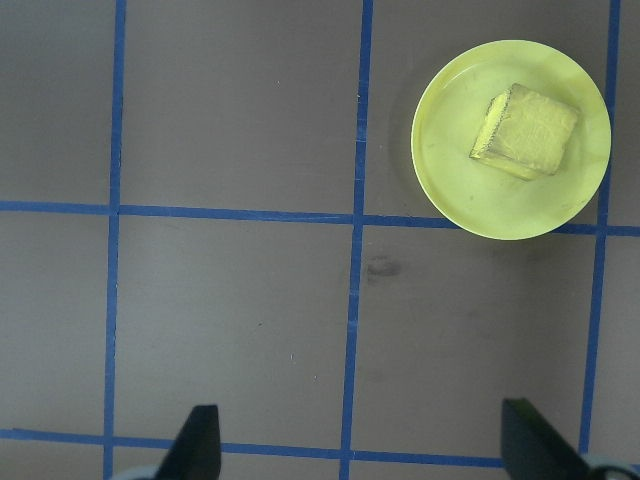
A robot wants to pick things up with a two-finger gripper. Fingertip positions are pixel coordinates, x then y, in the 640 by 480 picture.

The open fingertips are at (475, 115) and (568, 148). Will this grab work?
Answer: Yes

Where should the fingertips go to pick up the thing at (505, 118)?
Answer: [[501, 183], [538, 87]]

